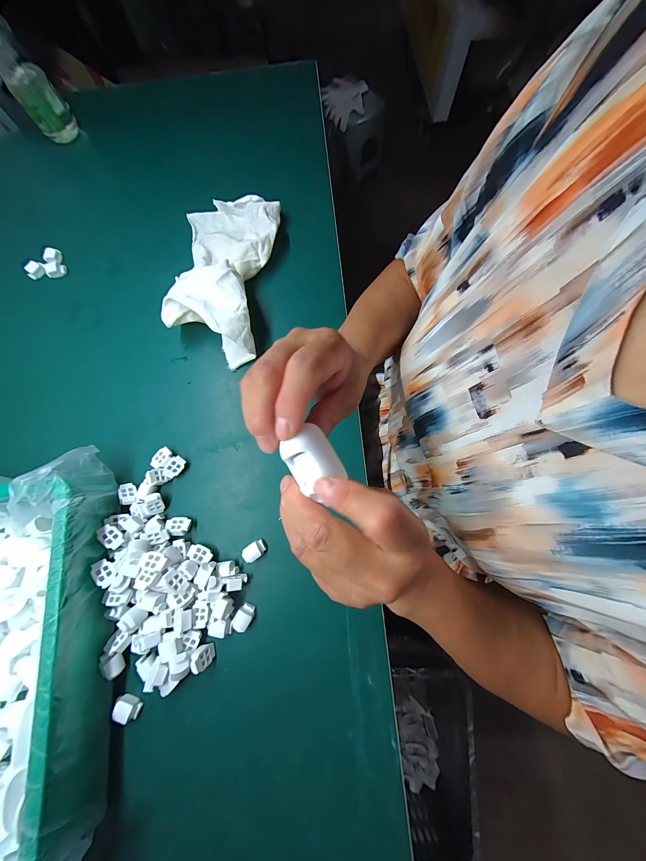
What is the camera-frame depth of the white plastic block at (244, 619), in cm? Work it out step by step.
Opposite edges: (251, 604), (235, 632)
Actual size across the view: about 3.5 cm
Size in pixels = sqrt((251 - 235)^2 + (632 - 604)^2) = 32 px
Focal length: about 280 px
Distance = focal length * actual size / size in pixels = 280 * 3.5 / 32 = 30.6 cm
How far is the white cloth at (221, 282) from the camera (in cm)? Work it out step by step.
Opposite edges: (261, 196), (229, 368)
Actual size across the view: about 24.6 cm
Size in pixels = sqrt((261 - 229)^2 + (368 - 196)^2) = 175 px
Distance = focal length * actual size / size in pixels = 280 * 24.6 / 175 = 39.4 cm
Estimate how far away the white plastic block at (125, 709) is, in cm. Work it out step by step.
Opposite edges: (133, 695), (120, 725)
Actual size across the view: about 3.5 cm
Size in pixels = sqrt((133 - 120)^2 + (725 - 695)^2) = 33 px
Distance = focal length * actual size / size in pixels = 280 * 3.5 / 33 = 29.7 cm
